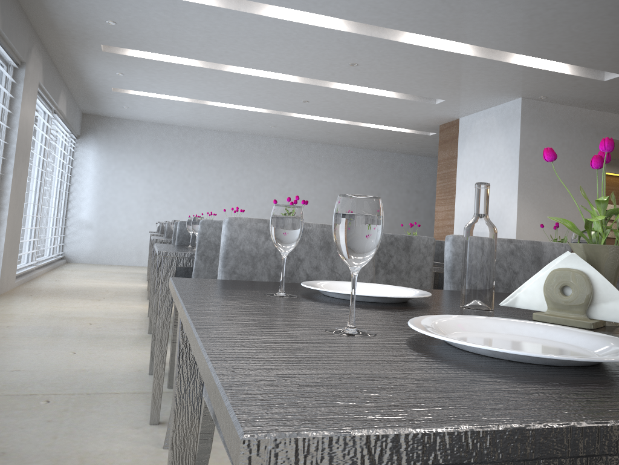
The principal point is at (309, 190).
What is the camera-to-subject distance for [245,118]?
8458 mm

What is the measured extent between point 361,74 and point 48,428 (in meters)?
4.67

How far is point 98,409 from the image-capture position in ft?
6.81

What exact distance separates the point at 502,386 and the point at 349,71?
553 centimetres

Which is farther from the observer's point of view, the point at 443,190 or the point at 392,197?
the point at 392,197

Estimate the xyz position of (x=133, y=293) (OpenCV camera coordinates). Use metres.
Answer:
(-1.84, 1.07, 5.58)

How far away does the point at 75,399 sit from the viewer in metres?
2.17

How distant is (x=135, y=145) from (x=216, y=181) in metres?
1.52

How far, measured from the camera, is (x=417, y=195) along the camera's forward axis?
10.8m

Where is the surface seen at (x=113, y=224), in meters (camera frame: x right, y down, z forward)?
(-3.32, 0.59, 9.07)

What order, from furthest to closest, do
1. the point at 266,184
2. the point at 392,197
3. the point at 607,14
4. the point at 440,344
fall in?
the point at 392,197 → the point at 266,184 → the point at 607,14 → the point at 440,344

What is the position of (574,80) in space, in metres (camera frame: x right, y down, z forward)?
(2.71, -1.12, 5.47)

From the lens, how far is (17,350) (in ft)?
9.44

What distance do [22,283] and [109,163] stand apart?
3741 millimetres

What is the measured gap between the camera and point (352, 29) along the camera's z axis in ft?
15.2

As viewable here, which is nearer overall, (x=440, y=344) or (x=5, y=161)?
(x=440, y=344)

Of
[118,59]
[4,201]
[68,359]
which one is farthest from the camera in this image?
[118,59]

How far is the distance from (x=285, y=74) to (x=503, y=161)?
9.18ft

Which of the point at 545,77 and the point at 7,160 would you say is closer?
the point at 7,160

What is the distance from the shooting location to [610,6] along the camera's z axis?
12.4 ft

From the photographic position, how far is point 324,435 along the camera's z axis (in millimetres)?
261

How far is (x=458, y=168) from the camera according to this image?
7.33 meters

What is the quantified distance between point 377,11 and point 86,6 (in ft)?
7.94
